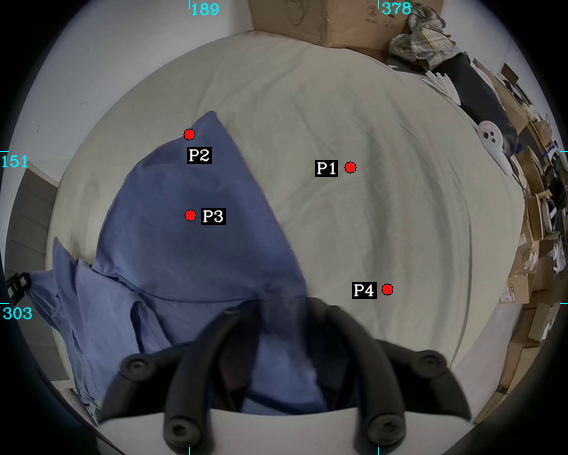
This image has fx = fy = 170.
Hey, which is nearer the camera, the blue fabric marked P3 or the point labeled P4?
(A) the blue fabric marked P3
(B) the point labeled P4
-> B
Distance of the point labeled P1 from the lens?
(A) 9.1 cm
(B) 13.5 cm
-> B
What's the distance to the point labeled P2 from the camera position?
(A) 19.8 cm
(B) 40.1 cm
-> A
